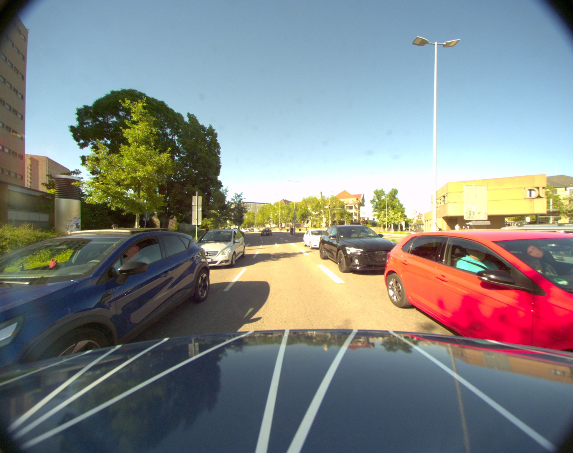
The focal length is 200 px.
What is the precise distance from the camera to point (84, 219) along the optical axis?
14.3 metres

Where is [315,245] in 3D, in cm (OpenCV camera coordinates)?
(189, 112, 1371)

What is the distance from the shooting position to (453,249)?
2.68 meters

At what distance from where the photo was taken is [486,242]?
271cm

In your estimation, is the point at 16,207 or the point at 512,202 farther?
the point at 512,202

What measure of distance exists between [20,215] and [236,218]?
796 inches

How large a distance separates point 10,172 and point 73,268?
53362mm

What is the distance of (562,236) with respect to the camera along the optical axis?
12.4 ft

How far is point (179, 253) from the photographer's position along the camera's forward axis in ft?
12.6

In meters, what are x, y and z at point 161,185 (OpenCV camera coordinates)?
(-5.17, -1.77, 8.24)

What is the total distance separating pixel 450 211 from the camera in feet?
91.3

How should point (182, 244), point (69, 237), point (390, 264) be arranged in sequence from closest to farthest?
1. point (390, 264)
2. point (182, 244)
3. point (69, 237)

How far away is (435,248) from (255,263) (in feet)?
26.3

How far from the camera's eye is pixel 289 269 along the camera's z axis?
328 inches

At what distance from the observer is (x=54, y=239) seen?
980 cm

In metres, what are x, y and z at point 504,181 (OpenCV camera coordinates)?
(27.35, -5.96, 25.36)

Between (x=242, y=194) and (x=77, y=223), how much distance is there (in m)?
21.4

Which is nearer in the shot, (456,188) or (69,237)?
(69,237)

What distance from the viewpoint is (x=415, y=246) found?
11.5ft

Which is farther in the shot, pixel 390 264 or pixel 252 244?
pixel 252 244

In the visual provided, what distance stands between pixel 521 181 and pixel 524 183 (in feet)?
1.48

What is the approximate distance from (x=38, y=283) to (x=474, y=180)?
37.5 m

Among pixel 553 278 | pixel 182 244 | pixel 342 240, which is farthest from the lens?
pixel 342 240
